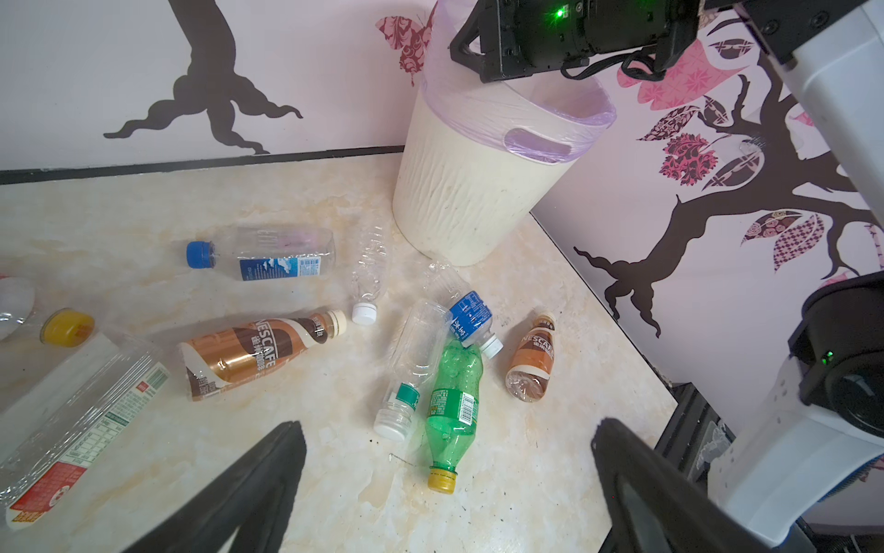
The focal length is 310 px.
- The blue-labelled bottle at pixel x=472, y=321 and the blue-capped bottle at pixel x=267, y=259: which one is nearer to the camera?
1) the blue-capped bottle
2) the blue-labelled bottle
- 1) the blue-capped bottle
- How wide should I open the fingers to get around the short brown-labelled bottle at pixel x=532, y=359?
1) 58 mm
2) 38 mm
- 1) 58 mm
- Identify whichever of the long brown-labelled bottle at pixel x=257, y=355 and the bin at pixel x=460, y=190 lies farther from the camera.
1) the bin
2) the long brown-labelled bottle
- 1) the bin
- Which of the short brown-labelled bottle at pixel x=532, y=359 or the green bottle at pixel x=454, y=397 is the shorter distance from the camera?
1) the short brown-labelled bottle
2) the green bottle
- 2) the green bottle
